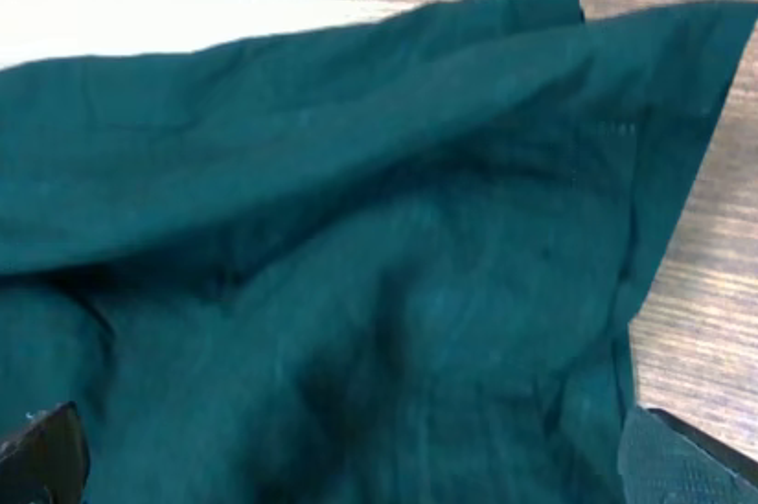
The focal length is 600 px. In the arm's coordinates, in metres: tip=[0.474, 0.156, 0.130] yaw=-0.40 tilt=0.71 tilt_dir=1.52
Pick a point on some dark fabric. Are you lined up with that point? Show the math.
Dark fabric: at (291, 243)
Going straight down, the gripper lands at: (469, 392)
Error right in the picture: about -0.070 m
Error up in the picture: about 0.057 m
Picture right, in the arm's axes = (cos(yaw), sin(yaw)) = (cos(-0.40), sin(-0.40)) = (0.921, -0.389)
Picture up, in the arm's axes = (-sin(yaw), cos(yaw)) = (0.389, 0.921)
Move = error right * picture right + error up * picture up = -0.070 * (0.921, -0.389) + 0.057 * (0.389, 0.921) = (-0.042, 0.080) m
New position = tip + move = (0.474, 0.156) + (-0.042, 0.080) = (0.432, 0.236) m
Length of the move = sqrt((-0.042)^2 + 0.080^2) = 0.090 m
Lined up (within 0.02 m)? 0.090 >= 0.02, so no
